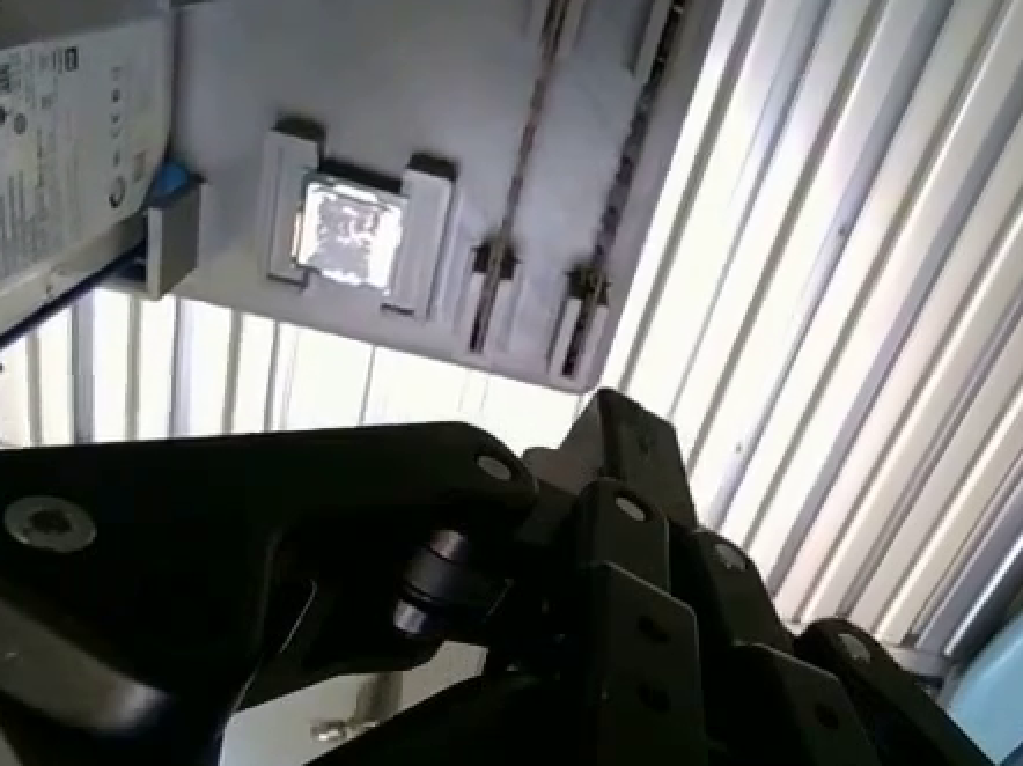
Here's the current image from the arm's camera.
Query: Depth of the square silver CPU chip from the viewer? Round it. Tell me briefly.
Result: The square silver CPU chip lies at roughly 33 cm from the camera.
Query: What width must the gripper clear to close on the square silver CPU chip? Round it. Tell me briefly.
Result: The square silver CPU chip is approximately 4 cm in width.
